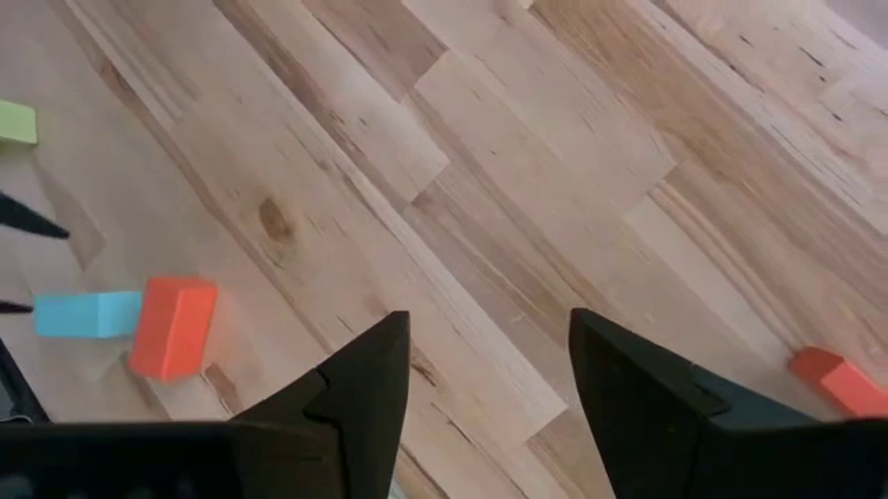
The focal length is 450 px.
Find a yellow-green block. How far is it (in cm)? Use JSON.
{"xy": [17, 115], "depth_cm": 34.1}
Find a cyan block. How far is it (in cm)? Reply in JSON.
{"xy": [100, 313], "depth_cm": 29.4}
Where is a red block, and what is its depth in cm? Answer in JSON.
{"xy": [181, 297], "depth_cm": 27.9}
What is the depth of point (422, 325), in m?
0.265
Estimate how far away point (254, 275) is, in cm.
29.7
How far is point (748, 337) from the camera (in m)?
0.220
